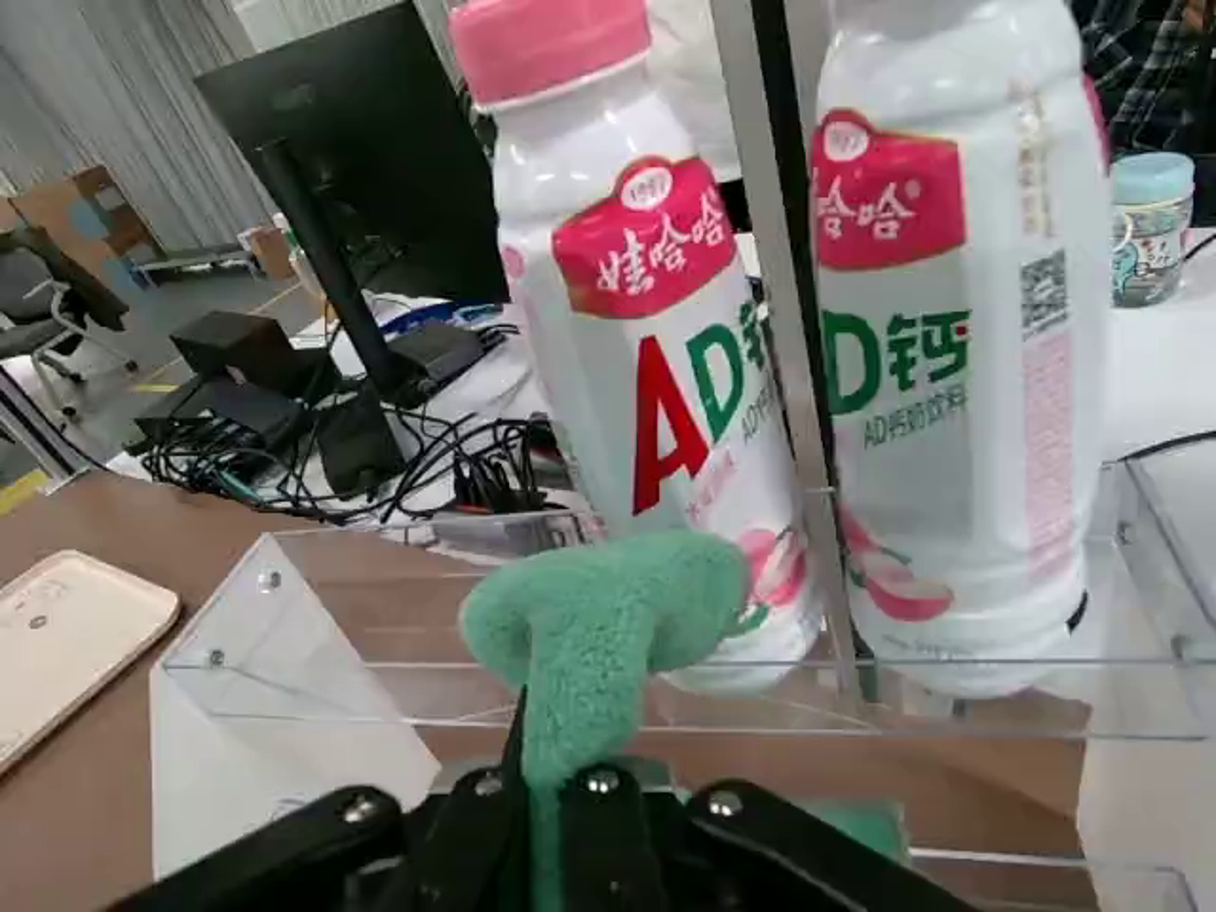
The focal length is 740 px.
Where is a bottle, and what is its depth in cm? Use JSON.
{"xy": [622, 265], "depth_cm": 15.4}
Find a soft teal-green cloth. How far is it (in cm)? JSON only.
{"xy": [576, 626], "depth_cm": 13.6}
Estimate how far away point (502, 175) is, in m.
0.16
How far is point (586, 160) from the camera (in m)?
0.15
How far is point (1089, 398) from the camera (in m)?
0.16
